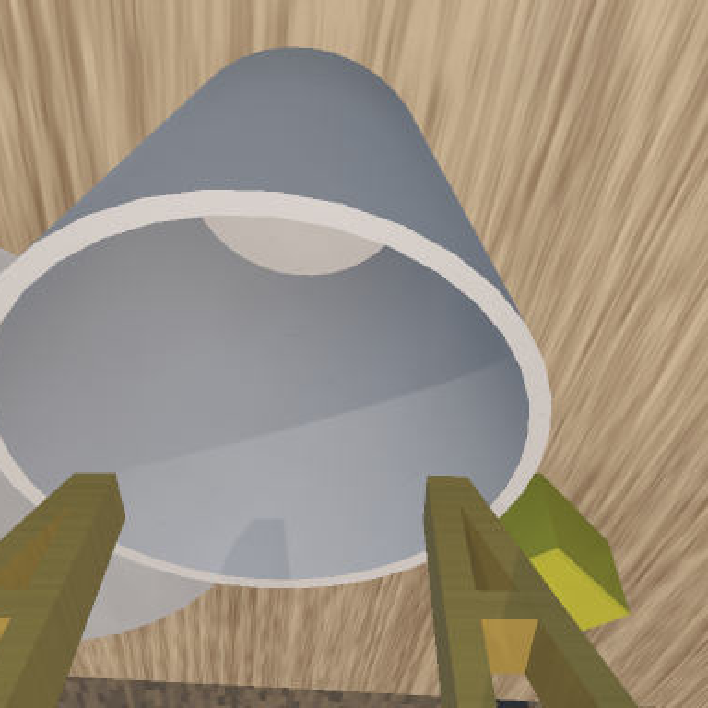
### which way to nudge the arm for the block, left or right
right

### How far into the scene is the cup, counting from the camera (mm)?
155 mm

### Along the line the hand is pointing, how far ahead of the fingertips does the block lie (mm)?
79 mm

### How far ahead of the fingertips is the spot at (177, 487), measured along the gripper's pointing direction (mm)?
28 mm

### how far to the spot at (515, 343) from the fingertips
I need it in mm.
36 mm

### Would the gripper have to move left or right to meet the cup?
left

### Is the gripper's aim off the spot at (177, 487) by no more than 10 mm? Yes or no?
no

